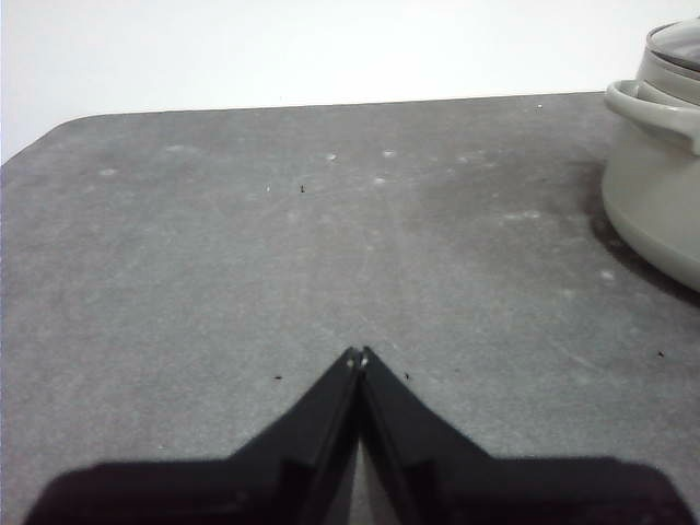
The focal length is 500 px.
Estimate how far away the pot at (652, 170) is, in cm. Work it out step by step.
Physical size: about 15.4 cm
Opposite edges: (650, 33), (650, 261)
Apparent size = 261 - 33 = 228 px
Depth = focal length * physical size / apparent size = 500 * 15.4 / 228 = 33.8 cm
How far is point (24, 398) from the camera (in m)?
0.275
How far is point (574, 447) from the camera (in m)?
0.238
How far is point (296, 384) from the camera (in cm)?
27.6
